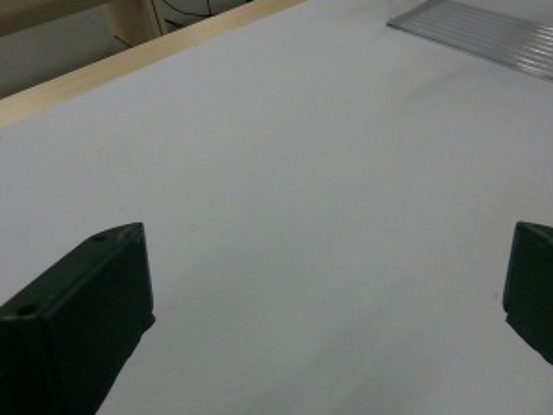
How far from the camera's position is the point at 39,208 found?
0.267 meters

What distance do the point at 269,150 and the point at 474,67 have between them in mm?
215

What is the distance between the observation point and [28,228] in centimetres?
25.5

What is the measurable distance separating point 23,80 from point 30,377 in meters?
2.070

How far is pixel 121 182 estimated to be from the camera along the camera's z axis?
0.280 metres

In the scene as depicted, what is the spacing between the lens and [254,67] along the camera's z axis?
1.250 ft

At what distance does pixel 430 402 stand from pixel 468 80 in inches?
11.13

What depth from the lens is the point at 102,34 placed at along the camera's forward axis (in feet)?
6.694

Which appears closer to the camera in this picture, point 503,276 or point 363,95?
point 503,276

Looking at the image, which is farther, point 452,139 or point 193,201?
point 452,139

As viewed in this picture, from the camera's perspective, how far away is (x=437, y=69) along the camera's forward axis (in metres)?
0.361

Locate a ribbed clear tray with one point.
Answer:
(542,49)

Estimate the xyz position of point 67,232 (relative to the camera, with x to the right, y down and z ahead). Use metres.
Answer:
(-0.127, 0.015, 0.250)

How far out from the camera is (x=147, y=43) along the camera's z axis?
47.3 centimetres

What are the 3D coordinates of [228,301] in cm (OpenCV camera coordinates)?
(-2.5, 4.9, 21.1)

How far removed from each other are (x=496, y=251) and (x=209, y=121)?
0.740ft

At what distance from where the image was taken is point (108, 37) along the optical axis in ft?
6.585

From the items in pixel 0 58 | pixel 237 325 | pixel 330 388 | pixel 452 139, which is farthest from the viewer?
pixel 0 58
